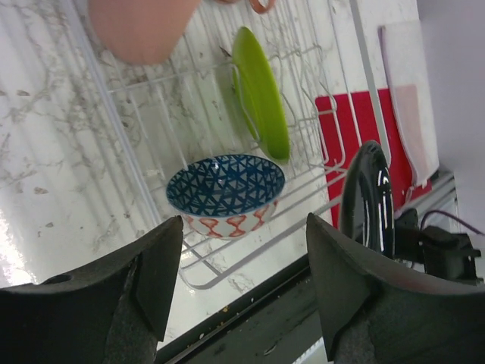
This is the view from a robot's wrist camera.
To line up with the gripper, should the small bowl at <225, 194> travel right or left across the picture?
Right

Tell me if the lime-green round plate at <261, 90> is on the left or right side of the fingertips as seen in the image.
Right

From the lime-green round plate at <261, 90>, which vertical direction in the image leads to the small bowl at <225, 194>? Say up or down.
Down

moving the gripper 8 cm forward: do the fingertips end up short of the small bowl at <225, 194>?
Yes

